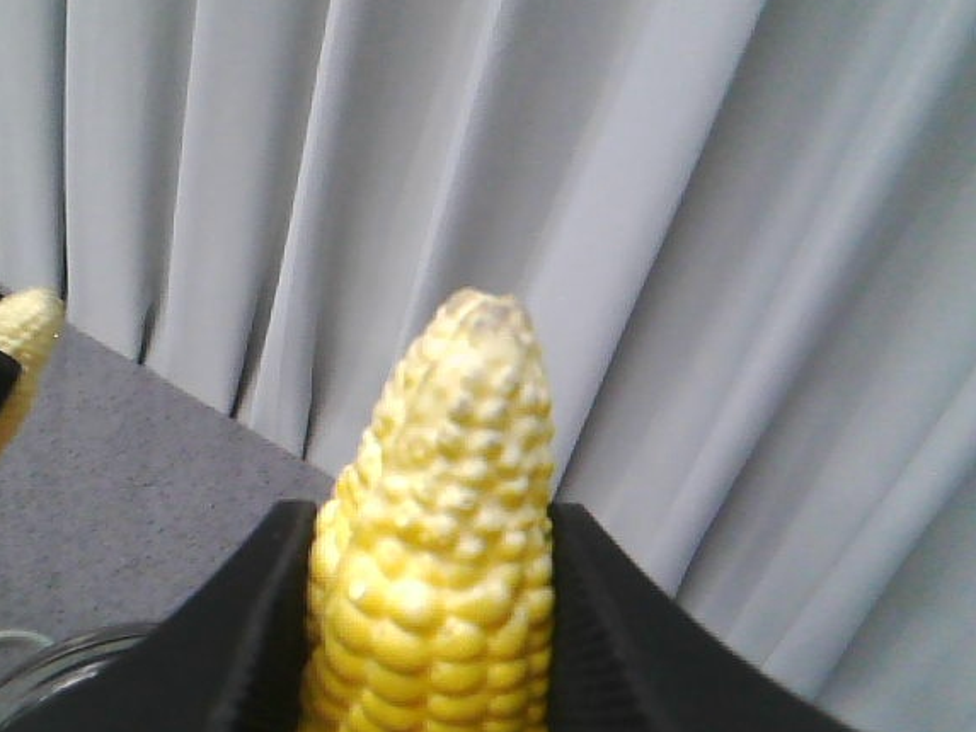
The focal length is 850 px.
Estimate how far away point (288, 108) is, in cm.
69.0
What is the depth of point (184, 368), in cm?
87.2
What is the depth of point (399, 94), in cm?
64.1
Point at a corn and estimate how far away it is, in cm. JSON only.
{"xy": [430, 594], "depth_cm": 9.7}
